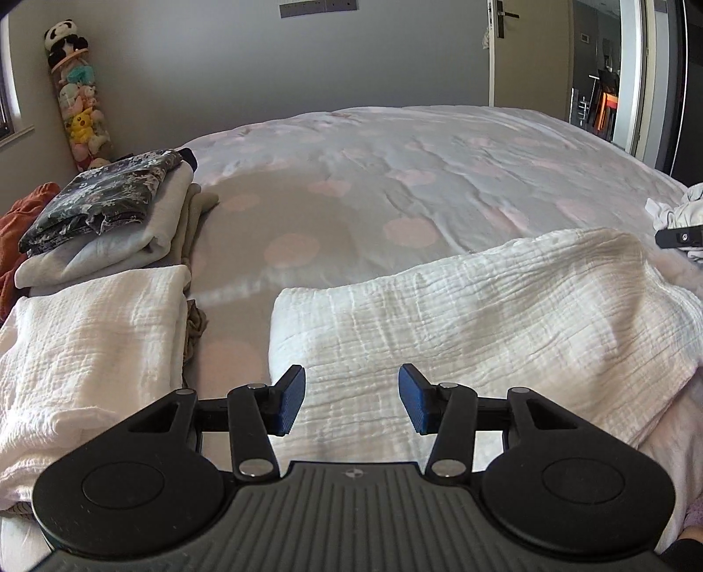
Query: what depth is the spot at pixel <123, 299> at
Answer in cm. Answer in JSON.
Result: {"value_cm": 24.6}
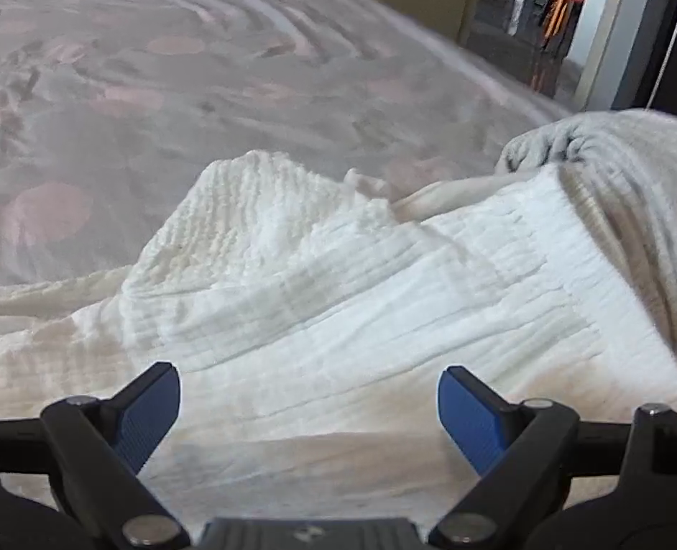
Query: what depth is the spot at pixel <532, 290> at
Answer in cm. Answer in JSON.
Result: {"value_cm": 20.5}
